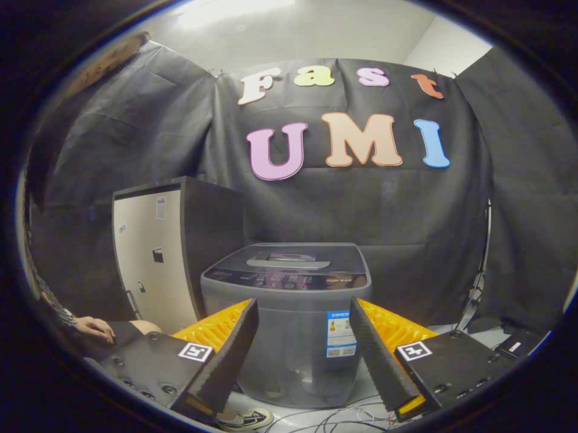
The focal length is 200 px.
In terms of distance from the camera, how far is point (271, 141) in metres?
0.806

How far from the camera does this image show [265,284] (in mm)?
364

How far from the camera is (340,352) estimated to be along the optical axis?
12.36 inches

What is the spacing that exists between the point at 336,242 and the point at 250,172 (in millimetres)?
495

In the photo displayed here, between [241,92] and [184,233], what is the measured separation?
0.967 metres

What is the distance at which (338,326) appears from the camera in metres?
0.311

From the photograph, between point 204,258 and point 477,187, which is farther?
point 477,187

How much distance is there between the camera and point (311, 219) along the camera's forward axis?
76.6 cm

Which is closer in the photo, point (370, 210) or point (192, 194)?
point (192, 194)

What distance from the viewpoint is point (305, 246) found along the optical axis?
0.670 metres

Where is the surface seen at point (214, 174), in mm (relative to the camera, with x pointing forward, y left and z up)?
(902, 367, 239)

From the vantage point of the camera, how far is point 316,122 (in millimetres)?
751

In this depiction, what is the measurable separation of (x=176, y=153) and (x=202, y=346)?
0.993 m

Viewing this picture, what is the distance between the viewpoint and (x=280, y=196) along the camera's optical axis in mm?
801

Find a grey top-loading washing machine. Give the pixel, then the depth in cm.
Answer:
[288,313], 32.1 cm

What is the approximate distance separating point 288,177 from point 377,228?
0.424m

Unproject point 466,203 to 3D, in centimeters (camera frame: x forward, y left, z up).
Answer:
(61.4, -78.7, 8.0)
